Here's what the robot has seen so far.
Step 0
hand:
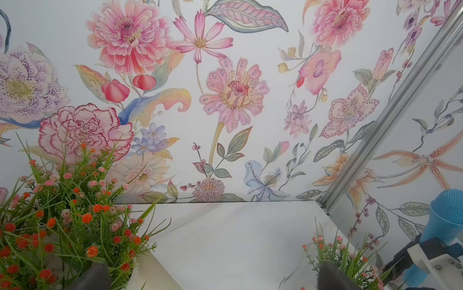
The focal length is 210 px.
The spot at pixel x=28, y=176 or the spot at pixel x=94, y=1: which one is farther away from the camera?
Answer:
Looks like the spot at pixel x=28, y=176.
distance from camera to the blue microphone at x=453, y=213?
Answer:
That's 0.341 m.
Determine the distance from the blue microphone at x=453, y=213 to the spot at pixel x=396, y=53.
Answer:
Looks like 0.382 m.
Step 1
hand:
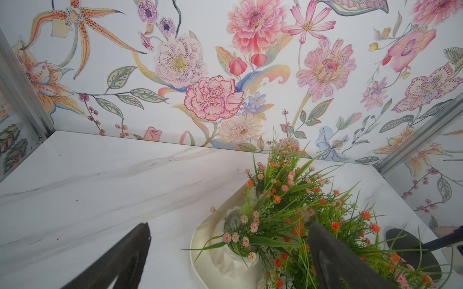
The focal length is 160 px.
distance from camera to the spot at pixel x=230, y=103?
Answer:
That's 0.447 m.
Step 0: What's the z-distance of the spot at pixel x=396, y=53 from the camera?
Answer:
It's roughly 0.564 m from the lens.
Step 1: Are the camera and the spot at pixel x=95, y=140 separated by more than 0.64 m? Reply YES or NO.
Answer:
NO
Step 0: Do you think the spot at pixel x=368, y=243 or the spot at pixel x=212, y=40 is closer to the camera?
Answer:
The spot at pixel x=212, y=40 sits closer.
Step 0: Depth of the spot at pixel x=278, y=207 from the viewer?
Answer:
Estimated at 0.664 m.
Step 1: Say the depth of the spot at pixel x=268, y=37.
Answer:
Around 0.358 m.
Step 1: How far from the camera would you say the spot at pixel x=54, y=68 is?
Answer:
0.364 m from the camera.
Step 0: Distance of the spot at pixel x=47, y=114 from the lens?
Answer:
It's roughly 0.338 m from the lens.
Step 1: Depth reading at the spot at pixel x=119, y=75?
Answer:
Its depth is about 0.384 m.
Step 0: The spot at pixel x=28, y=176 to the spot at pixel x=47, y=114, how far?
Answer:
Close to 0.133 m.
